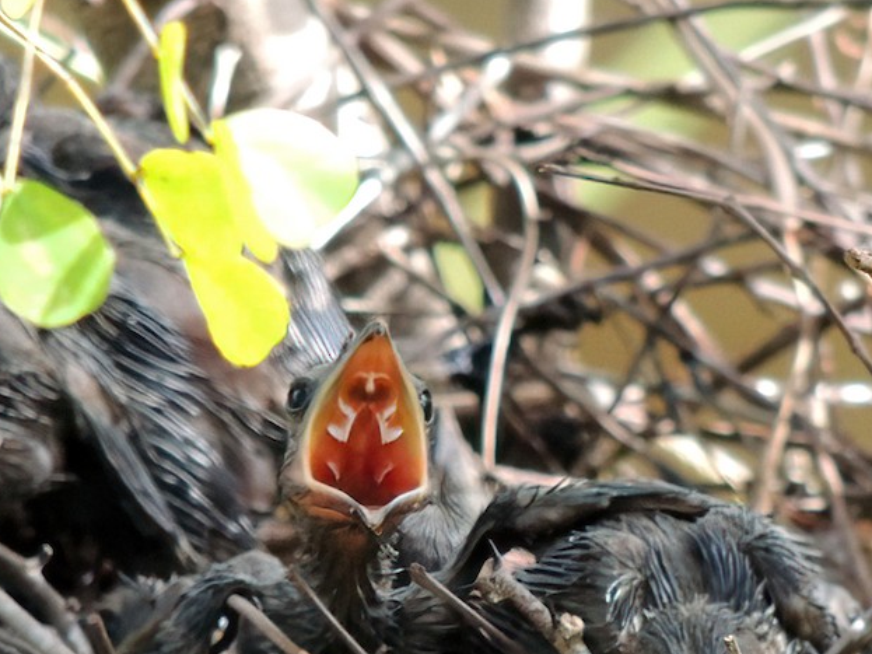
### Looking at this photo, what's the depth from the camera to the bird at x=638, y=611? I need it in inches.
approx. 24.4 in

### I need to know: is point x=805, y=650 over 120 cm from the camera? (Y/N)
N

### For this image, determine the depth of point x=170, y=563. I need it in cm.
approx. 73.7 cm

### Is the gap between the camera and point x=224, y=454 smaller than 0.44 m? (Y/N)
N

